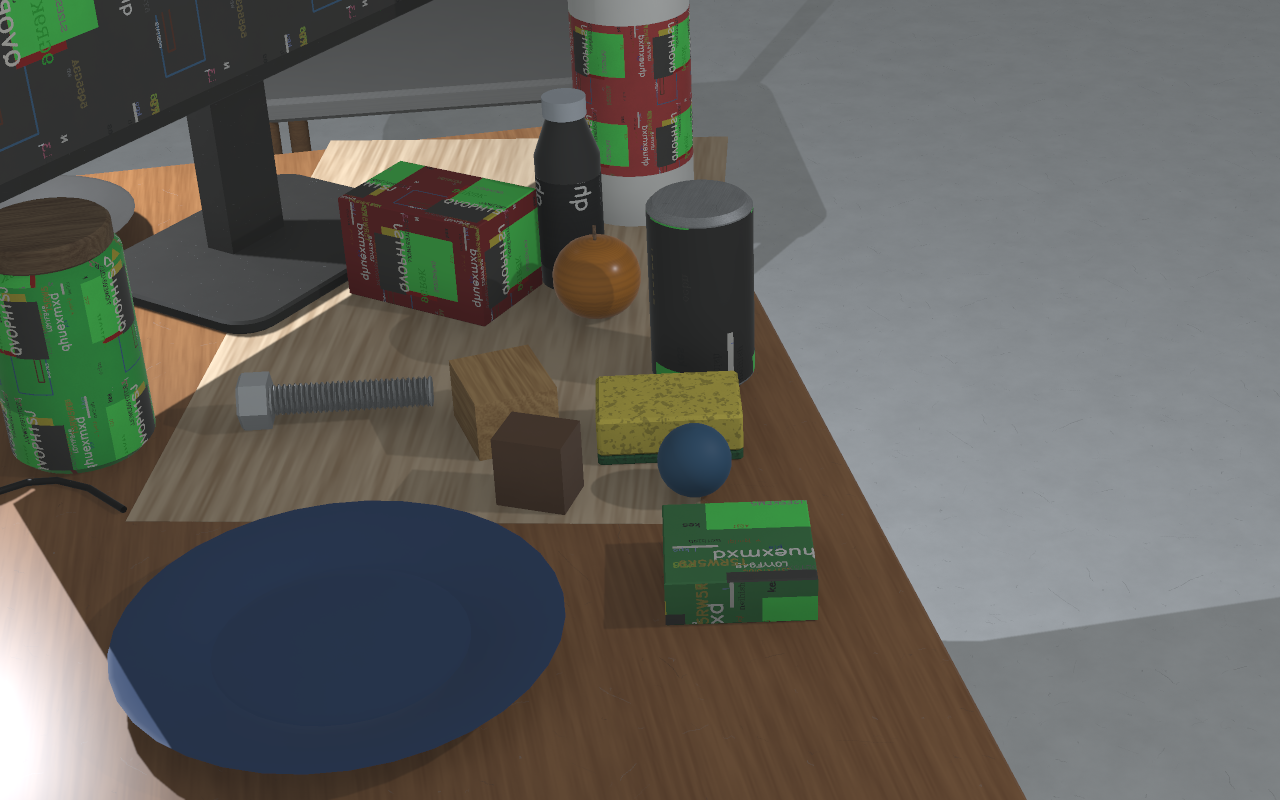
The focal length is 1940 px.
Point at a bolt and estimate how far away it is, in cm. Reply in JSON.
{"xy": [322, 397], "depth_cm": 119.9}
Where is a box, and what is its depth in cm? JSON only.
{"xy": [739, 563], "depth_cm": 101.1}
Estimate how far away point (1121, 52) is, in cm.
367.0
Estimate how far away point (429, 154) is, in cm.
158.2
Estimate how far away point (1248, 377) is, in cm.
258.1
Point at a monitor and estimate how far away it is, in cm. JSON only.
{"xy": [160, 77], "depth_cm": 128.9}
